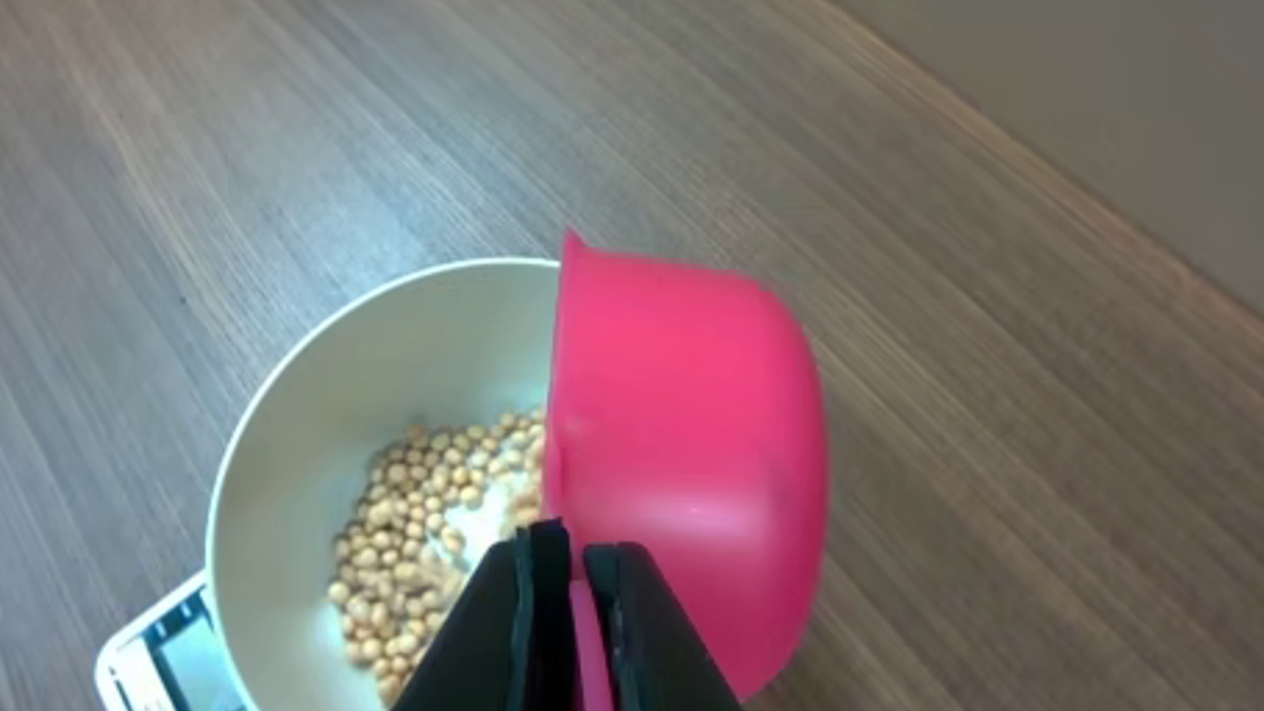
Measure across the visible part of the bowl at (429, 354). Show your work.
Physical span ≈ 14.3 cm
Edge pixels: (244, 698), (468, 263)
Span in the image = √((468 - 244)² + (698 - 263)²) = 489 px
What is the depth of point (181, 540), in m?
0.359
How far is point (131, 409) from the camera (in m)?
0.390
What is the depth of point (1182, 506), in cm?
36.0
